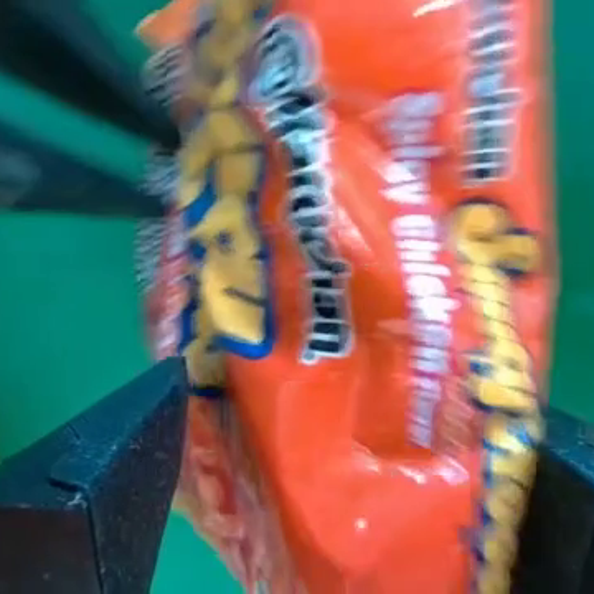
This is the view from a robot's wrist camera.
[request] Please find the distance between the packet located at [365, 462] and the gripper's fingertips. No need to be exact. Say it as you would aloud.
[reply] three centimetres
